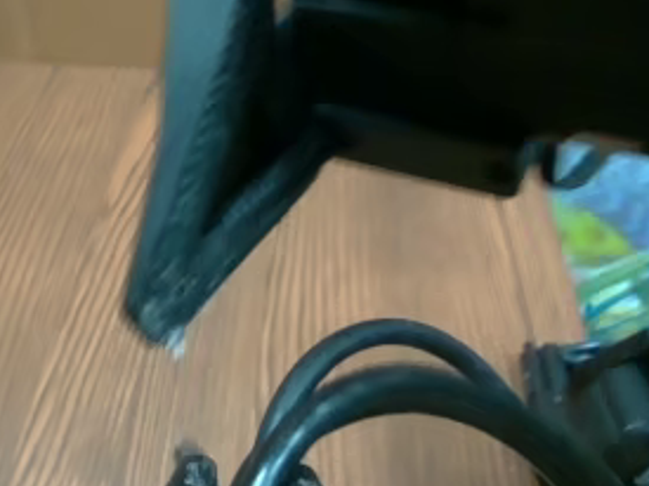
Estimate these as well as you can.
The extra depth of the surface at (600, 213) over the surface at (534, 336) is 42.0 cm.
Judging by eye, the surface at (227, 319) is 63.0 cm from the camera.
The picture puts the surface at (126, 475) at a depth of 52.3 cm.
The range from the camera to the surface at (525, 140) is 17.3 cm.
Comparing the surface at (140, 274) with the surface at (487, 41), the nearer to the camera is the surface at (140, 274).
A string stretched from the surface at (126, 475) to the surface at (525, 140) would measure 43.5 cm.
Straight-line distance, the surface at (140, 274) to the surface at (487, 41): 8.5 cm.
